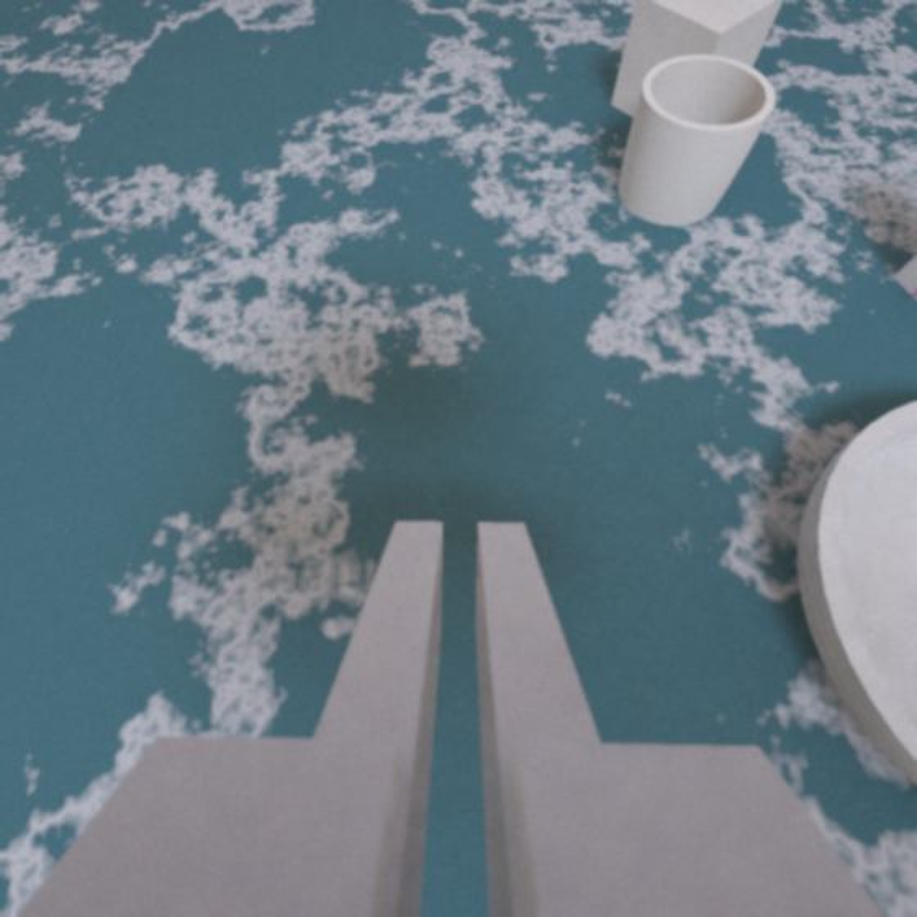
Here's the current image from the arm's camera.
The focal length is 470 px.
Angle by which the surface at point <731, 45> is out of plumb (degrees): 0
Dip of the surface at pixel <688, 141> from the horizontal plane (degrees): 89
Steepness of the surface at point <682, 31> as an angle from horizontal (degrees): 90
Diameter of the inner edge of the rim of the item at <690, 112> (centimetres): 3.9
